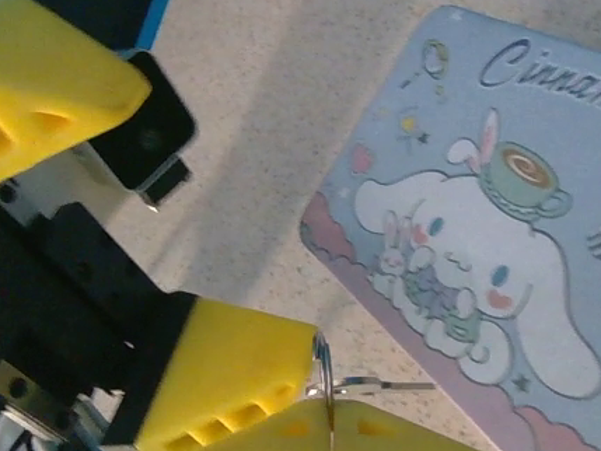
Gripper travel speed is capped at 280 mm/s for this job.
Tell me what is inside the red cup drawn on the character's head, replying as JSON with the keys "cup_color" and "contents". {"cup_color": "green, not red", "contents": "a brown drink with a cream-colored swirl"}
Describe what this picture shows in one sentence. Yellow gripper fingers with black hardware hold a small metal ring with a thin silver piece over a speckled surface, next to a pastel item decorated with a white long-eared cartoon character.
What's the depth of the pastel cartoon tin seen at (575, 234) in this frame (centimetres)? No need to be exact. About 17 centimeters.
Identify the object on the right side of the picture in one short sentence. It is a pastel, tin-like item with a cartoon character printed on it.
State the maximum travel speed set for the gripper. The gripper's travel speed is capped at 280 mm/s.
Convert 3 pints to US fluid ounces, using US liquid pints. Three US liquid pints equal 48 US fluid ounces.
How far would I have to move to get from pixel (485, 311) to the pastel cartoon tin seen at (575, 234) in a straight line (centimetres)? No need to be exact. About 4 centimeters.
